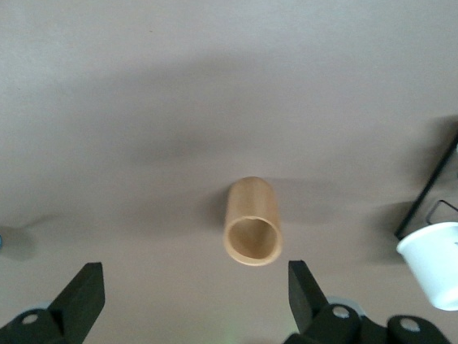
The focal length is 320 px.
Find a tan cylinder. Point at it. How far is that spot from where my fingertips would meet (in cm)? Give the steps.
Where the fingertips would meet: at (197, 264), depth ≈ 16.4 cm
Tan cylinder: at (252, 240), depth ≈ 49.2 cm
Forward = object depth - fingertip depth = 49.2 - 16.4 = 32.8 cm
Right of the fingertips ≈ 6.6 cm
Down from the fingertips ≈ 8.1 cm
Straight-line distance = √(forward² + right² + down²) = √(32.8² + 6.6² + 8.1²) = 34.4 cm
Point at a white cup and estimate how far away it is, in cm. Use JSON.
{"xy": [438, 252], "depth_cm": 41.3}
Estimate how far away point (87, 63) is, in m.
0.489
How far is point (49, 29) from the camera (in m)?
0.475
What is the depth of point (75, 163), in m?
0.552
